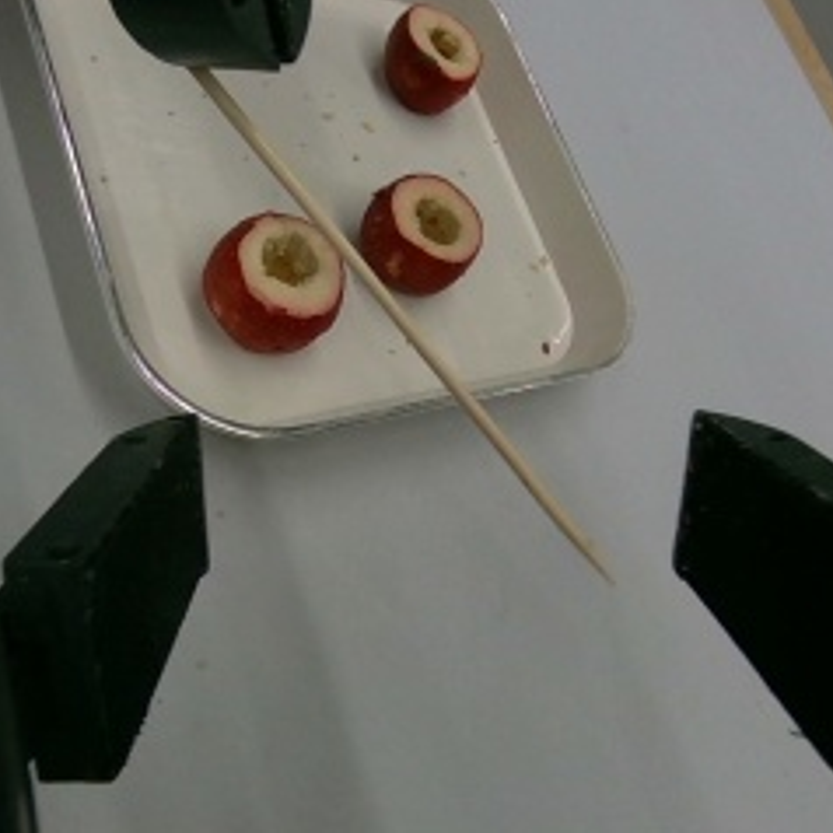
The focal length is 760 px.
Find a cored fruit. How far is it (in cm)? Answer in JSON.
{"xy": [271, 271], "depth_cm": 17.4}
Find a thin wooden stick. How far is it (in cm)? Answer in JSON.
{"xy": [204, 75], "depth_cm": 11.1}
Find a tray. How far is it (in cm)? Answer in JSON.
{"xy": [530, 320], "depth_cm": 22.3}
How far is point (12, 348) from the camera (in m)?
0.15
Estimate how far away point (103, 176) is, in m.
0.17
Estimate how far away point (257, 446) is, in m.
0.17
